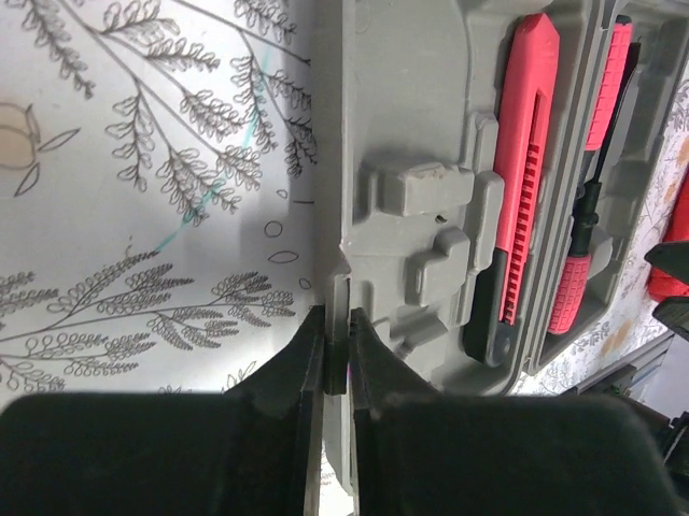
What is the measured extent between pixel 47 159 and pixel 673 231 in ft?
1.68

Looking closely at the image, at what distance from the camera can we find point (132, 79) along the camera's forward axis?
0.320 ft

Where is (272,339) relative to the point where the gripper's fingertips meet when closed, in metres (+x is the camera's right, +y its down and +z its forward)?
(-0.023, 0.009, 0.002)

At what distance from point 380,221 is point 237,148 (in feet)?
0.18

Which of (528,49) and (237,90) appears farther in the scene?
(528,49)

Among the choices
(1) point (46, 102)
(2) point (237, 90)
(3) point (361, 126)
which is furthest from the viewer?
(3) point (361, 126)

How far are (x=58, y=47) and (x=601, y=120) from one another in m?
0.21

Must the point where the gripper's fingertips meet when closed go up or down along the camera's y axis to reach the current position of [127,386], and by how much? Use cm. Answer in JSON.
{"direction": "down", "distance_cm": 1.8}

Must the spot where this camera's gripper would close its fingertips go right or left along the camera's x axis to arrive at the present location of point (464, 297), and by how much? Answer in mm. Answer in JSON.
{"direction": "right", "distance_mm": 59}

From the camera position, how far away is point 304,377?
0.279 feet

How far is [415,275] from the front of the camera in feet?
0.54

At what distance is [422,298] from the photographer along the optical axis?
16.6 centimetres

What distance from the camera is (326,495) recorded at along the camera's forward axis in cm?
20.7

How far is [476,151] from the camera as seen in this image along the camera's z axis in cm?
16.8

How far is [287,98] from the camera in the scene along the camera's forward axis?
0.403ft

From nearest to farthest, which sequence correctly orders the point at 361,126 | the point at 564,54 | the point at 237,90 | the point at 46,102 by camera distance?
the point at 46,102
the point at 237,90
the point at 361,126
the point at 564,54

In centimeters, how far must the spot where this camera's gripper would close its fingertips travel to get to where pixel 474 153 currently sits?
8.6

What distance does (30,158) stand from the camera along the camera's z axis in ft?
0.30

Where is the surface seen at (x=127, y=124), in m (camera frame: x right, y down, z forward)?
(-0.053, -0.034, 0.100)

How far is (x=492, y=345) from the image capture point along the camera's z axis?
20.9 centimetres

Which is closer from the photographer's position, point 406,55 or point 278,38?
point 278,38

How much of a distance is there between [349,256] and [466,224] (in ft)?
0.25

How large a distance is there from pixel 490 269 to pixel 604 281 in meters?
0.17

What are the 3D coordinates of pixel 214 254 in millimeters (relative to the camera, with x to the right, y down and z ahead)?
(-40, -3, 126)

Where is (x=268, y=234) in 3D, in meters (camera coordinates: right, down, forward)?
(-0.025, -0.009, 0.135)

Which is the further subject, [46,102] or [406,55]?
[406,55]

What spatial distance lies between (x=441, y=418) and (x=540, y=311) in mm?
209
